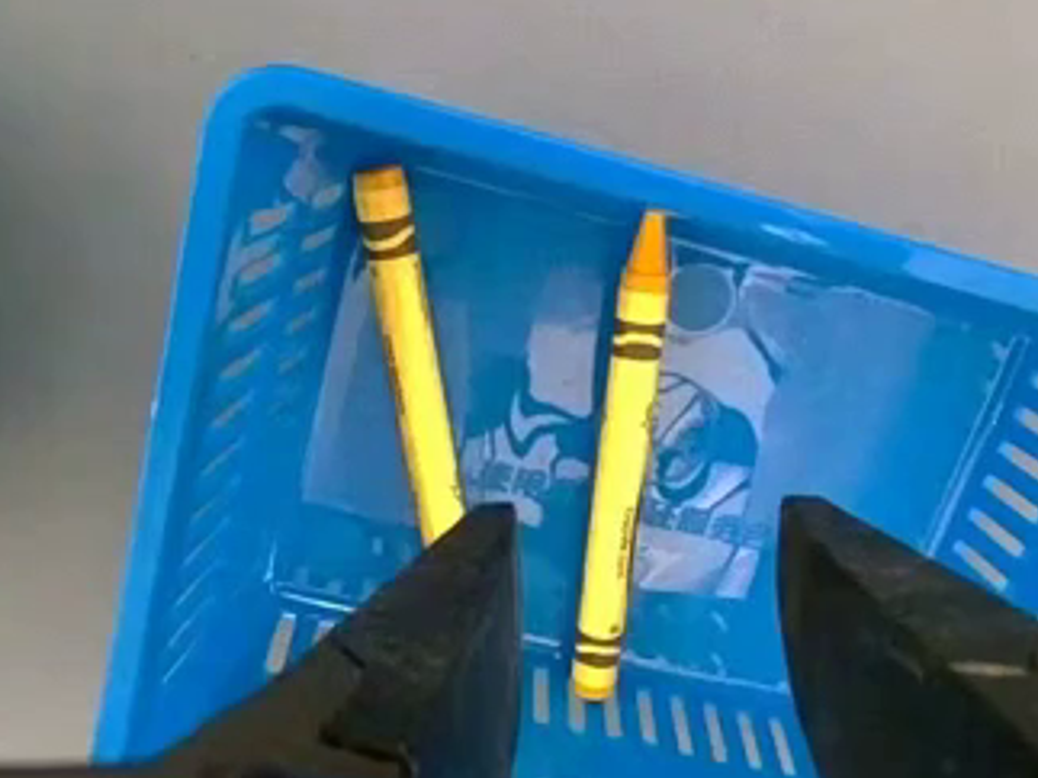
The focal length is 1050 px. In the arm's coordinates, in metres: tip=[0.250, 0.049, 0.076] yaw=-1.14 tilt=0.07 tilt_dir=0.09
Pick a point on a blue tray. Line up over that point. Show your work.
Blue tray: at (811, 245)
Where the gripper would land: (607, 379)
Offset right in the image ≈ 0.021 m
Offset up in the image ≈ 0.029 m
Image right, in the arm's axes = (cos(yaw), sin(yaw)) = (cos(-1.14), sin(-1.14)) = (0.418, -0.909)
Image up, in the arm's axes = (-sin(yaw), cos(yaw)) = (0.909, 0.418)
Move = offset right × image right + offset up × image up = 0.021 × (0.418, -0.909) + 0.029 × (0.909, 0.418) = (0.035, -0.007) m
Target = tip + move = (0.250, 0.049) + (0.035, -0.007) = (0.285, 0.042) m
Distance to move = √(0.035² + (-0.007)²) = 0.036 m
Lined up already (within 0.02 m)? 0.036 ≥ 0.02, so no
